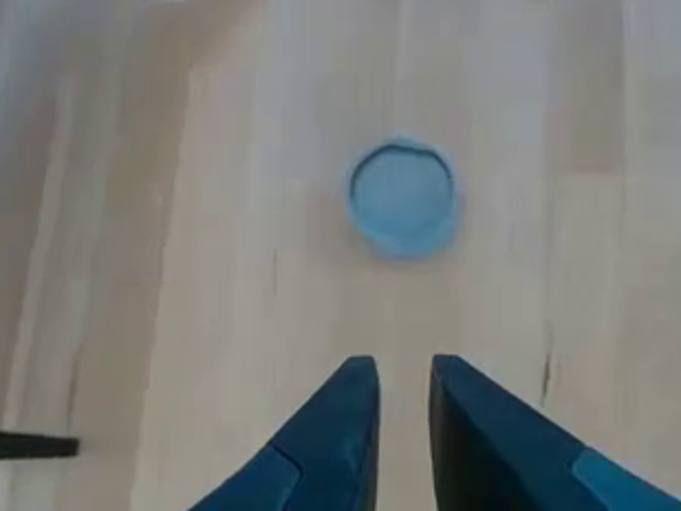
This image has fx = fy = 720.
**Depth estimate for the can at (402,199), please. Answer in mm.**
424

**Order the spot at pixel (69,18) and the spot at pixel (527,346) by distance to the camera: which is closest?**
spot at pixel (527,346)

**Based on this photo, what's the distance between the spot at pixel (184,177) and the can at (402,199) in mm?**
150

